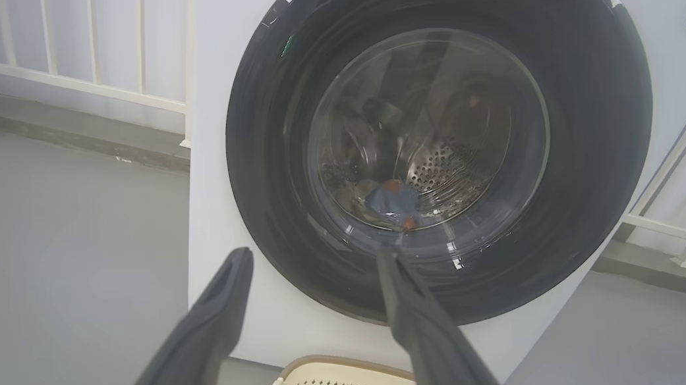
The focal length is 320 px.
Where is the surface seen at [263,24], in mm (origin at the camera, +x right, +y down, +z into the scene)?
(-81, -170, 322)

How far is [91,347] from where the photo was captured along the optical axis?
0.539 metres

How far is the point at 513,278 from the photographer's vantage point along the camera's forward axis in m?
0.425

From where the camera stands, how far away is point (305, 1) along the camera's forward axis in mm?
312

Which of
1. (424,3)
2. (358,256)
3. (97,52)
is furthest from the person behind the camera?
(97,52)

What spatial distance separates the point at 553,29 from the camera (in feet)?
1.038

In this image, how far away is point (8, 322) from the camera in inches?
21.00

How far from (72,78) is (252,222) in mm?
1172

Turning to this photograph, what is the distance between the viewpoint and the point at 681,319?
107.6 centimetres

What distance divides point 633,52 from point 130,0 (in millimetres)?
1216

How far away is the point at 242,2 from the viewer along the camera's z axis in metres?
0.332

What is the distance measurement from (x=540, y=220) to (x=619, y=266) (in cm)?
119.8

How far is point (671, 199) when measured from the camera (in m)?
1.305

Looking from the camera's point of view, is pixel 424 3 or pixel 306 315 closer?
pixel 424 3

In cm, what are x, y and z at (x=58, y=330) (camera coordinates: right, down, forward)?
(-52.8, 25.7, 54.8)

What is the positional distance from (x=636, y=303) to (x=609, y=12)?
1232mm

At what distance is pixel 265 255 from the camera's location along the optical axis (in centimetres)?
43.3

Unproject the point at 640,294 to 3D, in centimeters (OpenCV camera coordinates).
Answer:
(106.1, 36.4, 116.0)

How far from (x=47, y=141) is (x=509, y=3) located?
1.480 meters

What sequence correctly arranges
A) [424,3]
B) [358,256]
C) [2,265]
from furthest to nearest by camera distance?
[2,265] > [358,256] > [424,3]

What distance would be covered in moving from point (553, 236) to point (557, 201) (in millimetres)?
44

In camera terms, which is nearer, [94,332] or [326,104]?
[326,104]

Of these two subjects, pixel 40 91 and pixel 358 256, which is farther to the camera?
pixel 40 91
